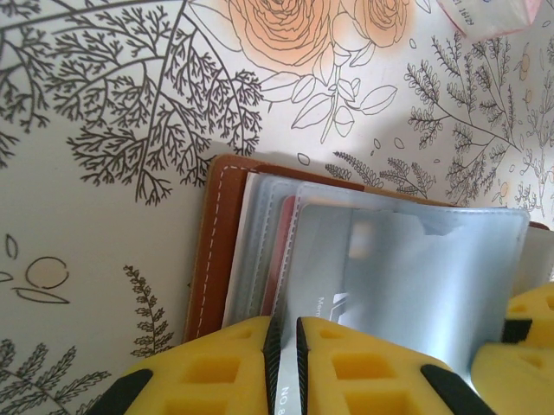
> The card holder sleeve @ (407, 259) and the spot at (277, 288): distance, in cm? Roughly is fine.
5 cm
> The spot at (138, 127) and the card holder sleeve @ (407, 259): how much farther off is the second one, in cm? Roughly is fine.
4 cm
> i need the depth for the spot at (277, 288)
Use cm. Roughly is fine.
9 cm
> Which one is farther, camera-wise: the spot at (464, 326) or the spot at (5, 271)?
the spot at (464, 326)
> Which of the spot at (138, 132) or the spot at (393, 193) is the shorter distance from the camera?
the spot at (138, 132)
